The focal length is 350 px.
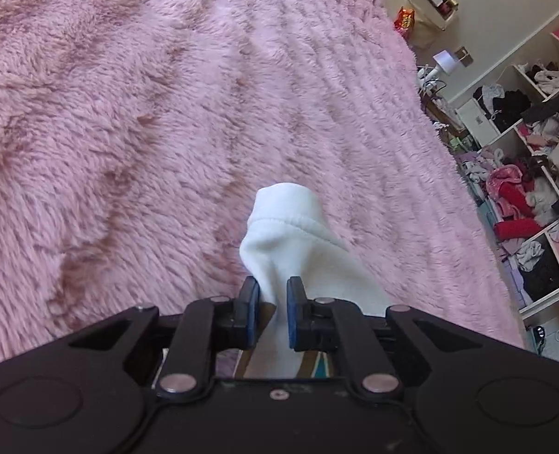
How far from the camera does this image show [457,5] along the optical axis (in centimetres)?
156.9

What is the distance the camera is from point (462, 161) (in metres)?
2.07

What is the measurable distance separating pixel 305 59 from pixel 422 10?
1600 mm

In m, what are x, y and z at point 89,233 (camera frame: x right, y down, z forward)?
(-0.081, 0.004, 0.132)

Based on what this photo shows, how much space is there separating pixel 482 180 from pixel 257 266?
7.374ft

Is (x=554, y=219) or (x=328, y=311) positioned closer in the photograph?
(x=328, y=311)

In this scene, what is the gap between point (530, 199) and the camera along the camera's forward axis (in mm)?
1678

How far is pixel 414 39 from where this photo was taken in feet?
5.20

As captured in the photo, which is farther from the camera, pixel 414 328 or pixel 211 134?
pixel 211 134

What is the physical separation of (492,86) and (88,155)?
2.75 metres

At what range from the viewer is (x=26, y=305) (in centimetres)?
10.0

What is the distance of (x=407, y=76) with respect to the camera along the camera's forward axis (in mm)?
1067

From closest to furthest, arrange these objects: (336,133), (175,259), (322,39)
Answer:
1. (175,259)
2. (336,133)
3. (322,39)

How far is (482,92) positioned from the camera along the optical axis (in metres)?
2.12

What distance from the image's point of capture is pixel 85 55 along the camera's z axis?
17.8 centimetres

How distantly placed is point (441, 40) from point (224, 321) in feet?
7.96

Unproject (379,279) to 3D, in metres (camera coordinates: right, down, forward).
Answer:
(0.082, 0.044, 0.274)
